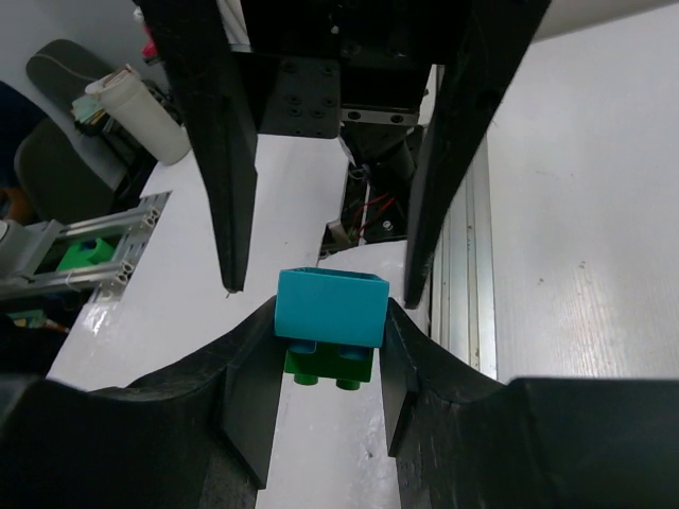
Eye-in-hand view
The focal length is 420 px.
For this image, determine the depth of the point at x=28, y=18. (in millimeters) 2176
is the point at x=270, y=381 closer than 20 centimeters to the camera yes
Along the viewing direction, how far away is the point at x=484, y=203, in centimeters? 49.1
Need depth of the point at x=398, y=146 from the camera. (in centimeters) 49.5
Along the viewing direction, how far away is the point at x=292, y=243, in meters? 0.580
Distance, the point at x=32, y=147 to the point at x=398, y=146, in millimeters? 1557
